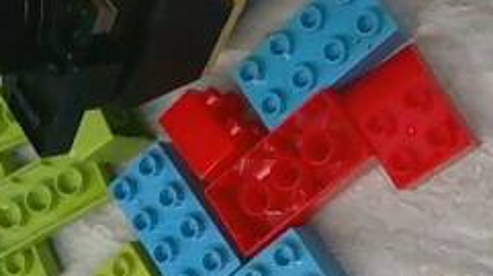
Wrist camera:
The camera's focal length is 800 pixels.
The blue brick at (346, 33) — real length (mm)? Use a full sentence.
Lengthwise, the blue brick at (346, 33) comes in at around 63 mm.

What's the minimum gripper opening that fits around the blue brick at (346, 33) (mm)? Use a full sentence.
The real-world width of the blue brick at (346, 33) is close to 32 mm.

